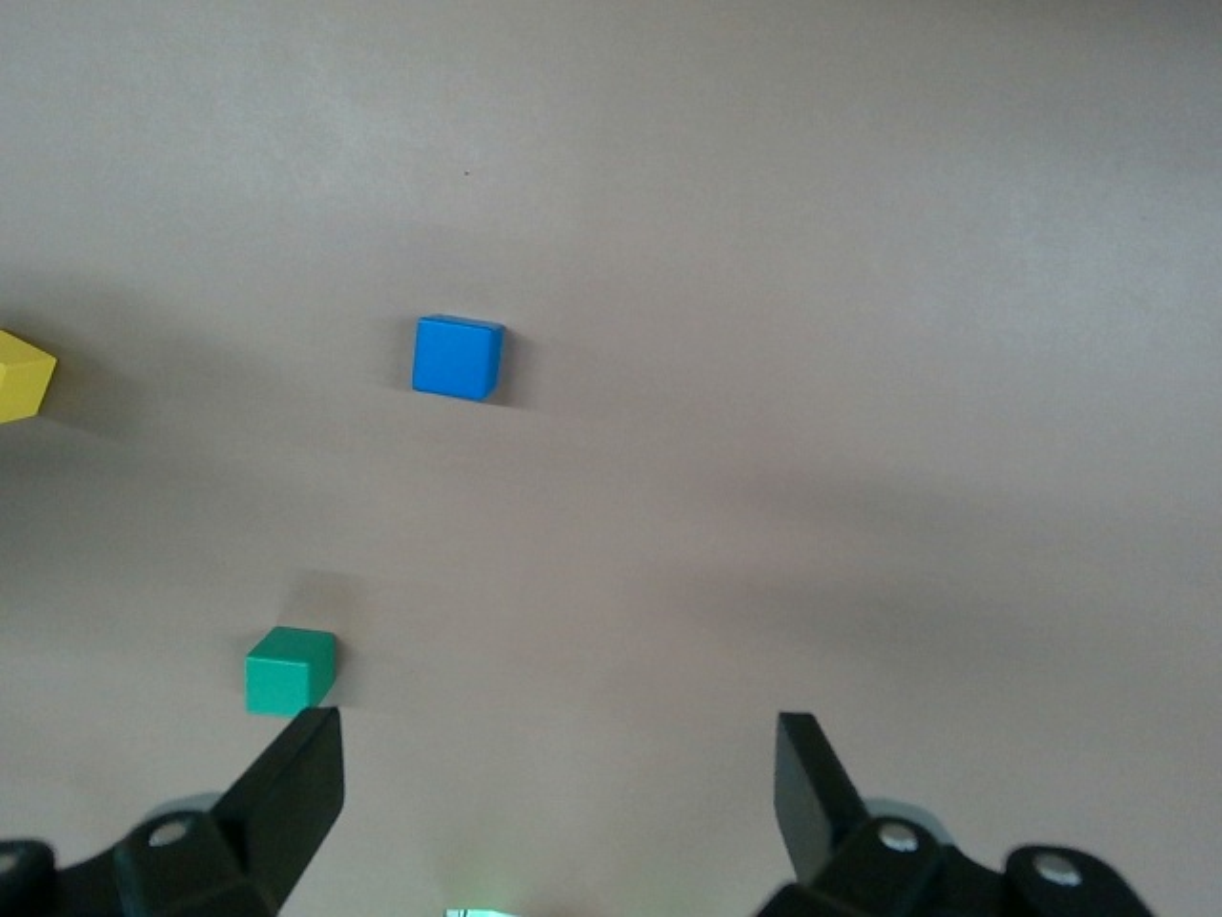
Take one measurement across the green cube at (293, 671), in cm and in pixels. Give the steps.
True size ≈ 6.2 cm
Edge pixels: (247, 671), (333, 671)
Apparent size = 333 - 247 = 86 px
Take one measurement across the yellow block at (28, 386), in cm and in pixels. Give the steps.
True size ≈ 5.2 cm
Edge pixels: (28, 344), (28, 415)
Apparent size = 415 - 344 = 71 px
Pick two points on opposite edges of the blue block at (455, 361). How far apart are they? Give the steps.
True size ≈ 5.2 cm
Edge pixels: (451, 396), (462, 319)
Apparent size = sqrt((462 - 451)^2 + (396 - 319)^2) = 78 px
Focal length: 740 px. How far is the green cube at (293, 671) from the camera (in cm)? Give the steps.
Distance from the camera = focal length * true size / apparent size = 740 * 6.2 / 86 = 53.3 cm
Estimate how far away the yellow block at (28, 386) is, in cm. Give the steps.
Distance from the camera = focal length * true size / apparent size = 740 * 5.2 / 71 = 54.2 cm
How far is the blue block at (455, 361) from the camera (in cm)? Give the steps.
Distance from the camera = focal length * true size / apparent size = 740 * 5.2 / 78 = 49.3 cm
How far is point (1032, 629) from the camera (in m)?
0.591
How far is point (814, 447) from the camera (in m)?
0.557
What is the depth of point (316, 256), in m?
0.525
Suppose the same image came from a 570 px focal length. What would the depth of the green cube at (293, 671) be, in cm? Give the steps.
Distance from the camera = focal length * true size / apparent size = 570 * 6.2 / 86 = 41.1 cm
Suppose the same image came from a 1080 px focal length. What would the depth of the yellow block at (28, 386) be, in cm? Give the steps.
Distance from the camera = focal length * true size / apparent size = 1080 * 5.2 / 71 = 79.1 cm
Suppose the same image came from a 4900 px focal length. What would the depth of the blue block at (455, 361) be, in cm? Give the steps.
Distance from the camera = focal length * true size / apparent size = 4900 * 5.2 / 78 = 326.7 cm
